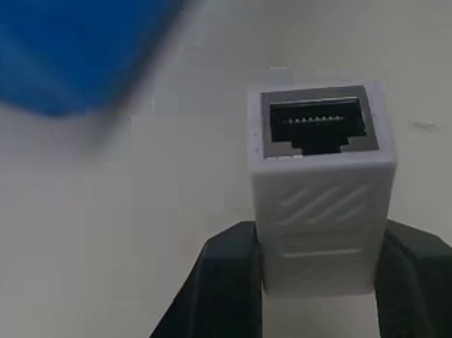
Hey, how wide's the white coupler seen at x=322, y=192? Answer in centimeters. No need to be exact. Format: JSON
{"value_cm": 2}
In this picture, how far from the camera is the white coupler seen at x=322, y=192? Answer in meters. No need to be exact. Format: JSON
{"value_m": 0.08}
